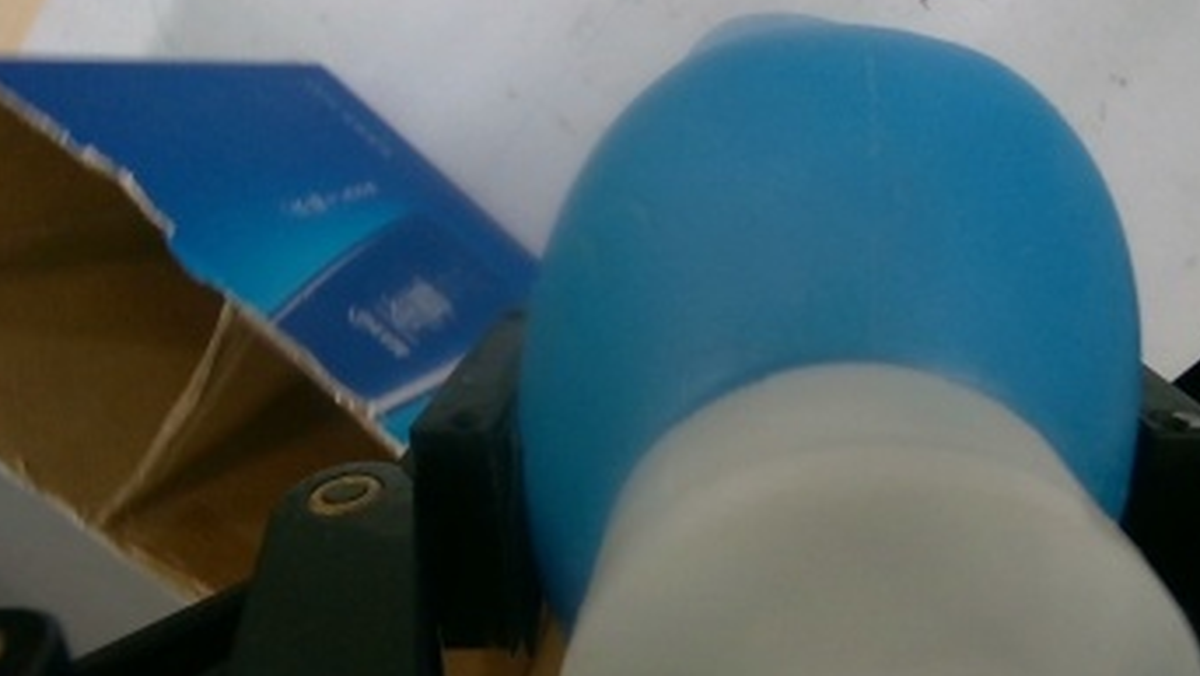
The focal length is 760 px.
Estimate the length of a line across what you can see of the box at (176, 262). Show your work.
Physical size ≈ 18.7 cm
Endpoints: (4, 468), (330, 79)
Size in pixels = √((330 - 4)² + (468 - 79)²) = 508 px
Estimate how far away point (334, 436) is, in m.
0.32
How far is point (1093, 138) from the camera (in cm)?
31.9
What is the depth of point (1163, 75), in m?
0.31
